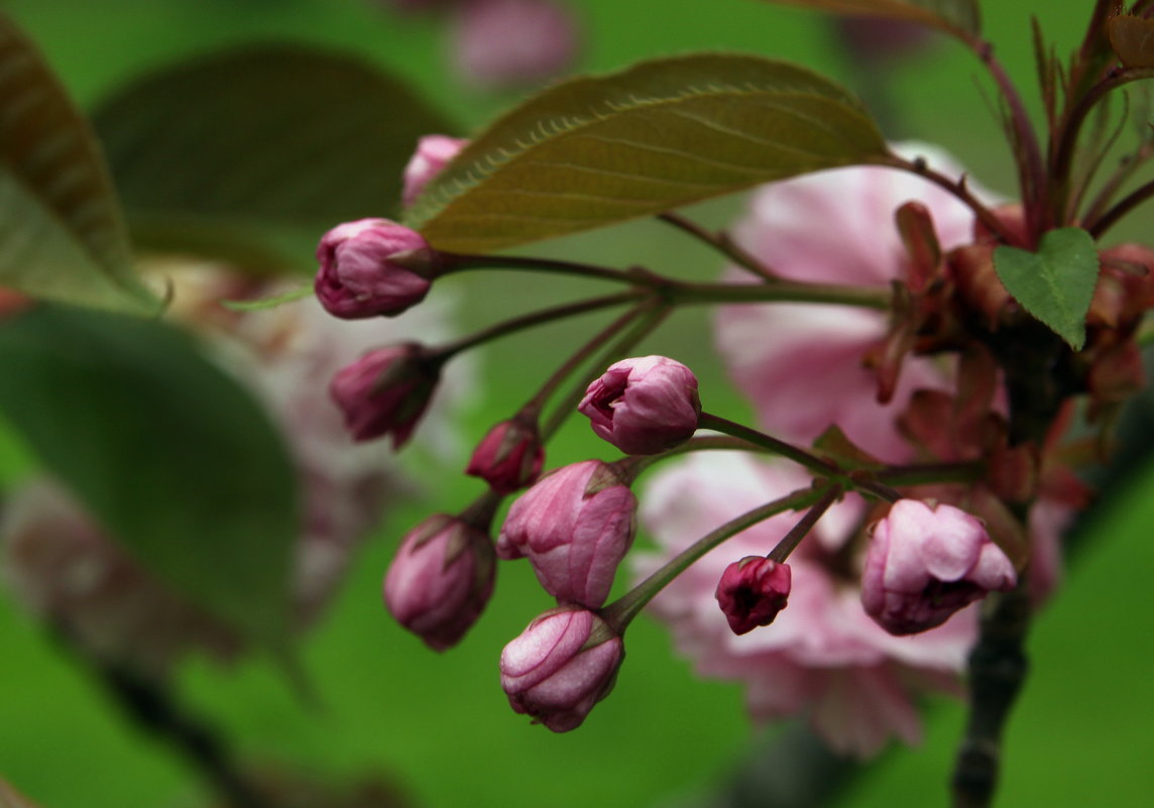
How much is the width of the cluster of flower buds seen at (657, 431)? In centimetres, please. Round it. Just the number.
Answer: 7
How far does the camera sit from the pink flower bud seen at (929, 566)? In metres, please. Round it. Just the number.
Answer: 0.20
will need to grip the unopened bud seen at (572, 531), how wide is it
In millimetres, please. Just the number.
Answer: 13
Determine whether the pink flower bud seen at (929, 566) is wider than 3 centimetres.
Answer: no
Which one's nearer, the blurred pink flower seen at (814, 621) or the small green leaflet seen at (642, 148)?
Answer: small green leaflet
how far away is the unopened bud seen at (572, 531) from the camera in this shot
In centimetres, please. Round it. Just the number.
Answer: 21
